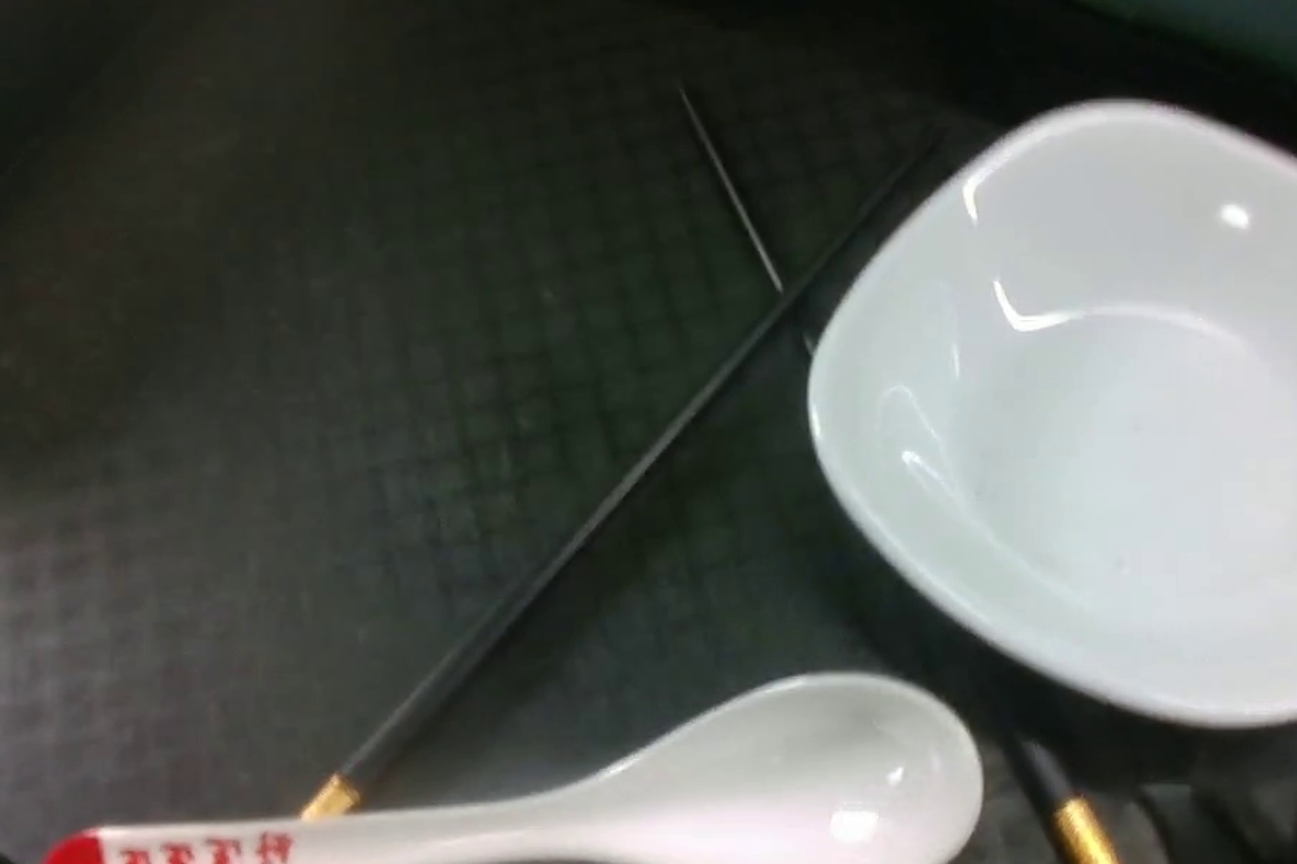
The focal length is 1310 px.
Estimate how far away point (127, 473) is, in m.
0.30
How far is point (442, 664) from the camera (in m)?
0.27
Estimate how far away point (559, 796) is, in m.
0.25
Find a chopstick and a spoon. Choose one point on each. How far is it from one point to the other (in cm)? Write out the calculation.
Chopstick: at (426, 701), depth: about 26.9 cm
Spoon: at (798, 802), depth: about 24.1 cm
Difference in the image plane: about 7.7 cm
Depth difference = 26.9 - 24.1 = 2.8 cm
Straight-line distance = sqrt(difference in the image plane^2 + depth difference^2) = sqrt(7.7^2 + 2.8^2) = 8.2 cm
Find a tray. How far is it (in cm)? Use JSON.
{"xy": [271, 362], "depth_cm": 30.9}
